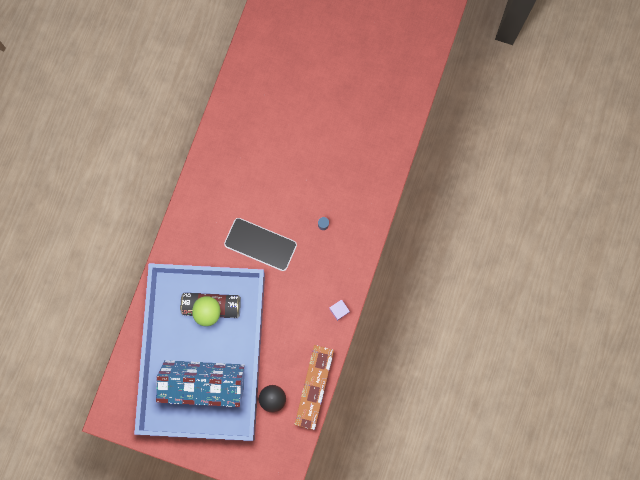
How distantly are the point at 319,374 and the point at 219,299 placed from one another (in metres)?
0.283

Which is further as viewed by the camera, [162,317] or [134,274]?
[134,274]

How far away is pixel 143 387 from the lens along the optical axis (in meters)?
2.277

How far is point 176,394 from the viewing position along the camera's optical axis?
7.309 ft

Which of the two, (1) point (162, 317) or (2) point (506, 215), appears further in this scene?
(2) point (506, 215)

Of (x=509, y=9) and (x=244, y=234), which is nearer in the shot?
(x=244, y=234)

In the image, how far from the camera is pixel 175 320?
2.362m

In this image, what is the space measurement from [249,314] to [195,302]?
0.496 feet

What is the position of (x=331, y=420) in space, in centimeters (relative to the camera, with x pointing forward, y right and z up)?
(300.5, 3.4, -53.0)

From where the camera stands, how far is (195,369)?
227.3 centimetres

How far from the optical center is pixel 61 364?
3.028 metres

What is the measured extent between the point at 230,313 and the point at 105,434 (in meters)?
0.393

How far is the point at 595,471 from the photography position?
2.985 metres

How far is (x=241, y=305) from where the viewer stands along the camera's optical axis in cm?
237.0

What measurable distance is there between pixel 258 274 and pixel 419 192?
94.4 cm

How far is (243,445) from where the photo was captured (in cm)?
231.5

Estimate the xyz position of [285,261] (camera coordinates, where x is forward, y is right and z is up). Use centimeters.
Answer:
(238.5, -8.0, -5.0)
